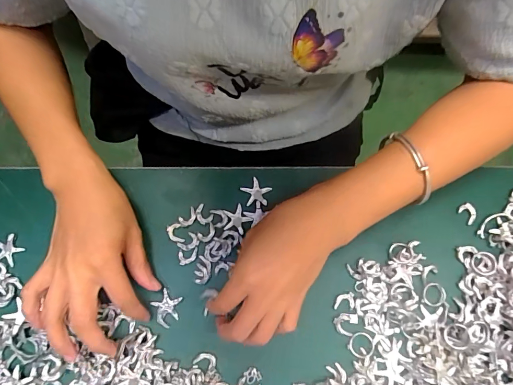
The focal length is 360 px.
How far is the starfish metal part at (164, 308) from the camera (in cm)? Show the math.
Edges: (181, 296), (157, 322)
Real size ≈ 3.2 cm
Size in pixels = √((181 - 157)² + (322 - 296)²) = 35 px
Depth = focal length · real size / size in pixels = 360 · 3.2 / 35 = 32.9 cm
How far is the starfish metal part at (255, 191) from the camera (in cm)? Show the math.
Edges: (239, 189), (272, 189)
Real size ≈ 3.2 cm
Size in pixels = 272 - 239 = 33 px
Depth = focal length · real size / size in pixels = 360 · 3.2 / 33 = 34.9 cm
